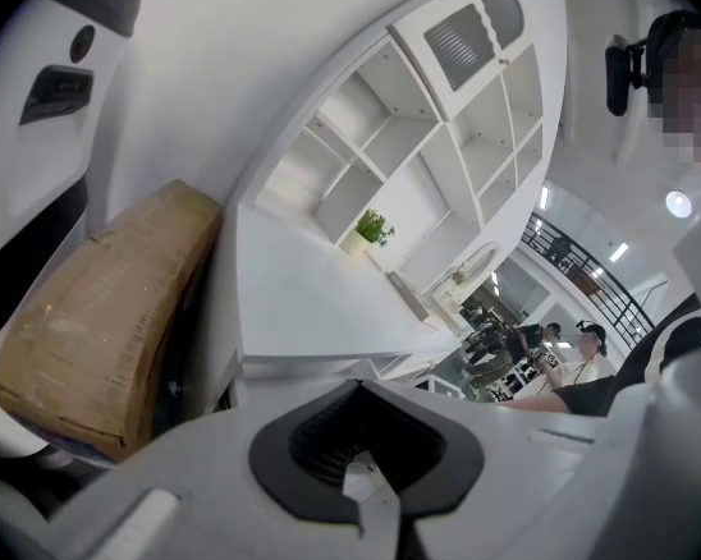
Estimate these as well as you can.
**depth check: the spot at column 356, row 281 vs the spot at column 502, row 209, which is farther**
The spot at column 502, row 209 lies farther out.

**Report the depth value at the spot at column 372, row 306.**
Around 0.461 m.

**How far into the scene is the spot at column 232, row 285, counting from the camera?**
I'd estimate 0.223 m.

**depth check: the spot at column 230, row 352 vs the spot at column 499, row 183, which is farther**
The more distant is the spot at column 499, row 183.

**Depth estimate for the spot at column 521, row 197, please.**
1.412 m.

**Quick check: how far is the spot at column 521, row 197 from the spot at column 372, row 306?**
It's about 2.058 m.

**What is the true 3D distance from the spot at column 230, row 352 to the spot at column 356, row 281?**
Around 0.369 m.

